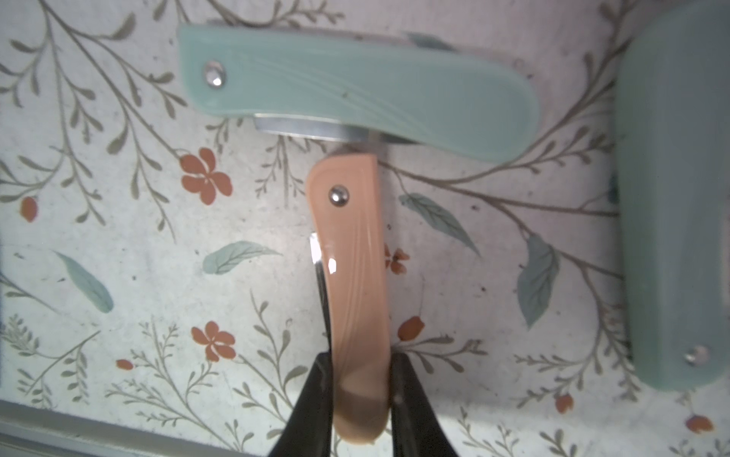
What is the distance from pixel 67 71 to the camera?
0.280 ft

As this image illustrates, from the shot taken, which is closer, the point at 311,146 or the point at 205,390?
the point at 311,146

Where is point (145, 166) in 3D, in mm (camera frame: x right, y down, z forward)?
(-77, -19, 91)

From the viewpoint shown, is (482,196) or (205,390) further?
(205,390)

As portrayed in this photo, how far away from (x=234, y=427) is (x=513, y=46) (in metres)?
0.172

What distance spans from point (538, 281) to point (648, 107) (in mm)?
50

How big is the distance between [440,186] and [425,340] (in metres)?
0.053

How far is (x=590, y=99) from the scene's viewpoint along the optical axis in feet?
0.227

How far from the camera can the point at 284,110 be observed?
0.073 meters

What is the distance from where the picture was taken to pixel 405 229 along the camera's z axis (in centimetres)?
8.5

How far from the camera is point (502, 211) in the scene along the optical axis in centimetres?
8.0

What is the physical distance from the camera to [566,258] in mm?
81

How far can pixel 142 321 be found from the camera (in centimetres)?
10.8

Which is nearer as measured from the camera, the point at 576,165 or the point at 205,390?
the point at 576,165

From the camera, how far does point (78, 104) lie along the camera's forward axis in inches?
3.46

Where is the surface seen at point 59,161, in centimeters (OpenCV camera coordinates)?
(-11.2, -2.2, 9.4)

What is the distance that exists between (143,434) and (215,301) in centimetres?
8.8

